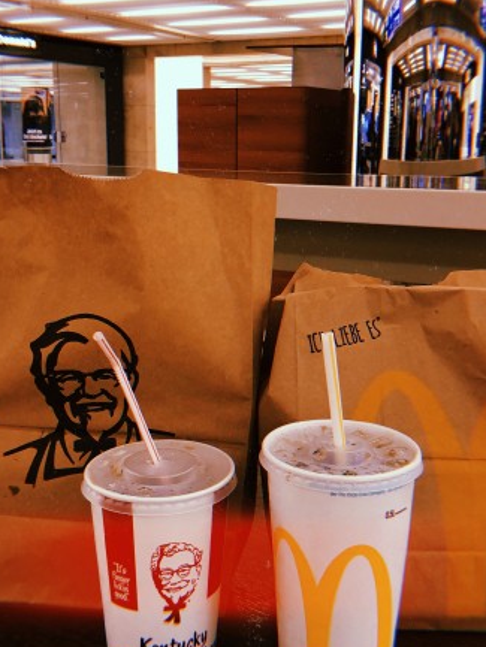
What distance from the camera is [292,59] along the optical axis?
1274 cm

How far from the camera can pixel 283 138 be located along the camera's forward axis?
11.1ft

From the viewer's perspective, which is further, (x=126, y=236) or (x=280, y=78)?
(x=280, y=78)

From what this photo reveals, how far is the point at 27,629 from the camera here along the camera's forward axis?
48cm

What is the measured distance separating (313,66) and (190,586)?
1182cm

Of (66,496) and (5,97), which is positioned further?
(5,97)

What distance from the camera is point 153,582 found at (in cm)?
40

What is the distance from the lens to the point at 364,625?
0.39 meters

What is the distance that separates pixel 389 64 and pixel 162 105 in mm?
10476

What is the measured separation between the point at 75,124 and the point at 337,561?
13856mm

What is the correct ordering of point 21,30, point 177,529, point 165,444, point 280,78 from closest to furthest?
point 177,529
point 165,444
point 21,30
point 280,78

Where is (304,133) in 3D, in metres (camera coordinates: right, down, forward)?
(0.27, -0.84, 3.37)

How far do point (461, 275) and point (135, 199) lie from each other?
240 mm

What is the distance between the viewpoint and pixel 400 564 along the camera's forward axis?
40 centimetres

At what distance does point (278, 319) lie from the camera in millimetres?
512

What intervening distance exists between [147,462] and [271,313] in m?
0.14

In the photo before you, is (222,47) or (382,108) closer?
(382,108)

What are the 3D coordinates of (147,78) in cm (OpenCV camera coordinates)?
(-170, -435, 1345)

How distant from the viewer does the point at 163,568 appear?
0.40 m

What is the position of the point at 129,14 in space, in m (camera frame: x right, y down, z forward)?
(-1.57, -4.28, 10.46)

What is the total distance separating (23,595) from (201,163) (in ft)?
10.5

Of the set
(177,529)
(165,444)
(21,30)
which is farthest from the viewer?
(21,30)

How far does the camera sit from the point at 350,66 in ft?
13.2
